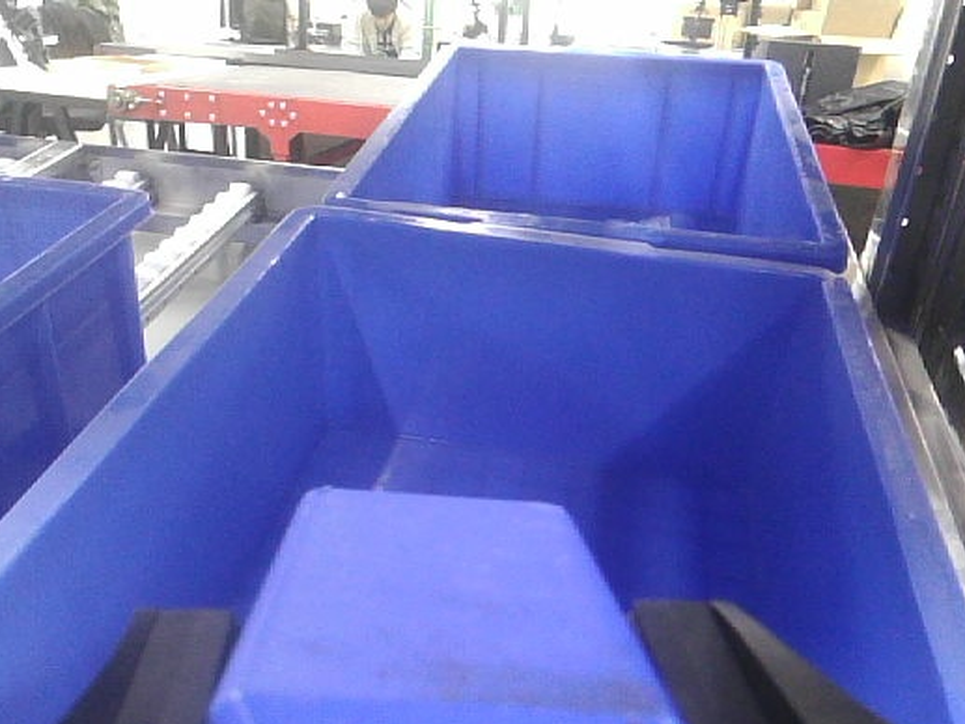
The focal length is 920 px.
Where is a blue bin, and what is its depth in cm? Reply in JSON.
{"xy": [663, 150], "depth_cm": 100.7}
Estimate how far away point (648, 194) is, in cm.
103.0
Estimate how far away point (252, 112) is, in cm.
174.1
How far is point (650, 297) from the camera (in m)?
0.60
